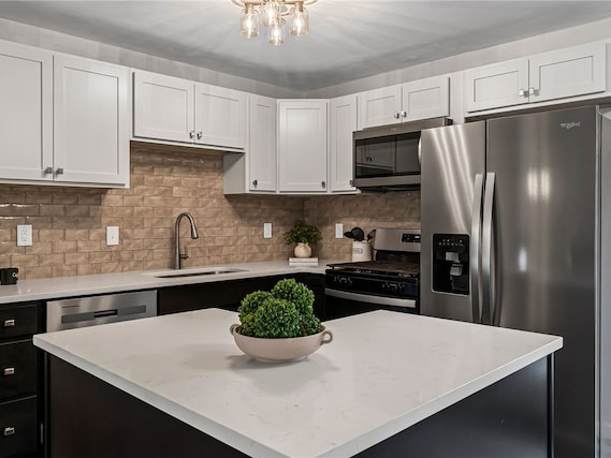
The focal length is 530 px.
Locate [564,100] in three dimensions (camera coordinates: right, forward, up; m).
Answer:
(1.40, 2.87, 0.70)

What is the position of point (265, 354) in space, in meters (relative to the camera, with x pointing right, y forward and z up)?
(-0.09, 1.24, -0.29)

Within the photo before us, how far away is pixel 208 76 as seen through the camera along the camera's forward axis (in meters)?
4.04

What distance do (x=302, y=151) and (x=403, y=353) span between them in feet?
9.22

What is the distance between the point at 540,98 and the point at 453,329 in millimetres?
1819

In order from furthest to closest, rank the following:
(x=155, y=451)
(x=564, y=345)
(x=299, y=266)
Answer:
(x=299, y=266), (x=564, y=345), (x=155, y=451)

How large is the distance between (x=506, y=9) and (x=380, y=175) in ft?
4.09

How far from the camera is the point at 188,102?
11.5ft

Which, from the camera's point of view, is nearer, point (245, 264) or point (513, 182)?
point (513, 182)

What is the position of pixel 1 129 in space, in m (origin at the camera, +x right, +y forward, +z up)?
(-1.56, 2.69, 0.51)

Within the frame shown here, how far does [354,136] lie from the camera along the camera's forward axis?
3.78m

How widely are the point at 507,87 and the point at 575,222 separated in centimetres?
106

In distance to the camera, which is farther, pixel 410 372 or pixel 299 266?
pixel 299 266

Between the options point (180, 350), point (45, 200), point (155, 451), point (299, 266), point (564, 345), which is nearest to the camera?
point (155, 451)

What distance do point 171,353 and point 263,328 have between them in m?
0.32

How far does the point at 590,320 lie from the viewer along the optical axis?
7.67 ft

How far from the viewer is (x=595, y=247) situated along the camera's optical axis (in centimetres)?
232

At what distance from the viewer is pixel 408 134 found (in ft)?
11.2

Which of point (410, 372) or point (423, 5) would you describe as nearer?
point (410, 372)

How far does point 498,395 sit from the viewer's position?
138 centimetres

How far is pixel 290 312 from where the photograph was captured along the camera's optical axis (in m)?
1.22

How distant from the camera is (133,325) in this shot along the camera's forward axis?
1744 millimetres

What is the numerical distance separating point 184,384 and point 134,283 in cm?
194
